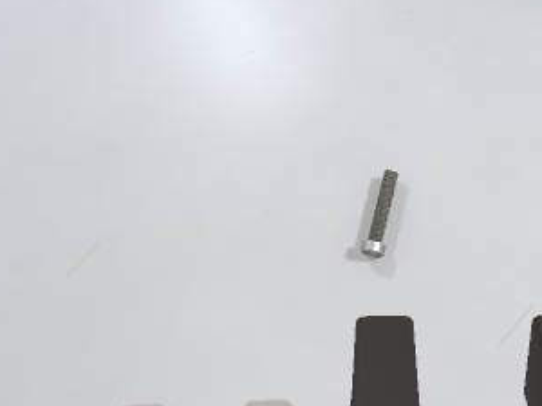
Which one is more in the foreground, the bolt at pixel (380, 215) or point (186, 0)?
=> Looks like the bolt at pixel (380, 215).
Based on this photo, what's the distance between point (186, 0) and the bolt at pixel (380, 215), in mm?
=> Somewhere around 128 millimeters.
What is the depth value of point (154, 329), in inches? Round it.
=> Approximately 9 inches.
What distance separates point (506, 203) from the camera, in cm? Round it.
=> Its depth is about 21 centimeters.
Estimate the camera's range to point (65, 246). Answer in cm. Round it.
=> Maybe 26 centimeters.
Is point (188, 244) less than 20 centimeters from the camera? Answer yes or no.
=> No
